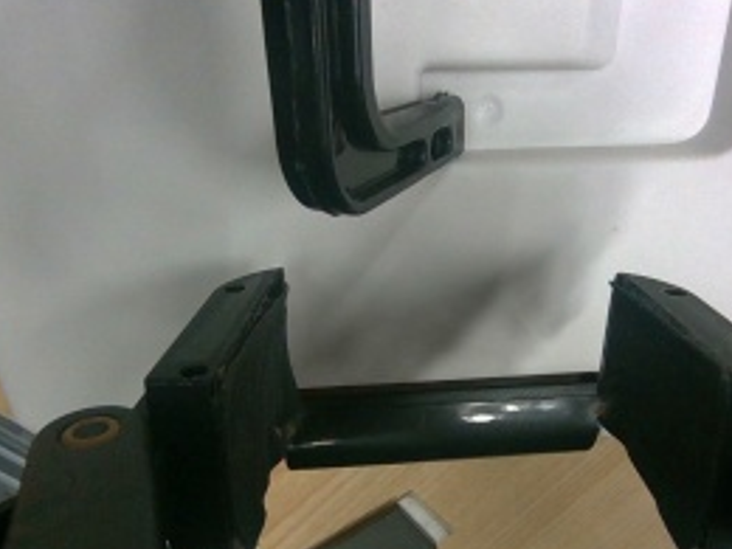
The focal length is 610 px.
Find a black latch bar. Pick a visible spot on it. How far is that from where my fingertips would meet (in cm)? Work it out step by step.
Where the fingertips would meet: pixel (443, 339), depth ≈ 11.4 cm
Black latch bar: pixel (443, 426), depth ≈ 12.6 cm
Forward = object depth - fingertip depth = 12.6 - 11.4 = 1.2 cm
Right of the fingertips ≈ 0.1 cm
Down from the fingertips ≈ 1.9 cm
Distance = sqrt(forward^2 + right^2 + down^2) = sqrt(1.2^2 + 0.1^2 + 1.9^2) = 2.2 cm
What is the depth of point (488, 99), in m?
0.107
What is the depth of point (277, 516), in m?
0.166
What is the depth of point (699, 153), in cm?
11.2
